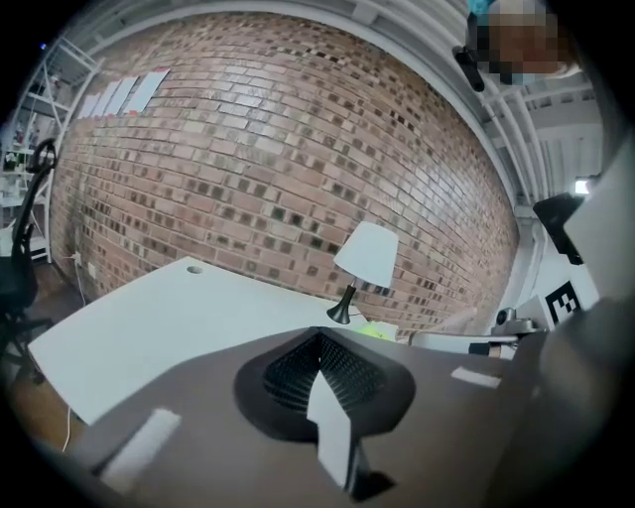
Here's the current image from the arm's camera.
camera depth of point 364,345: 74 millimeters
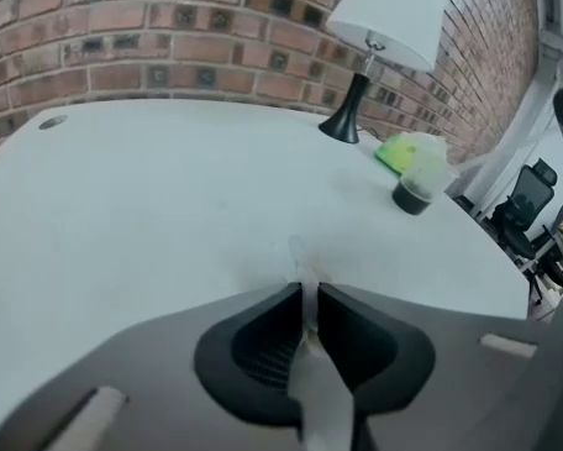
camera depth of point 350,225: 178 millimeters
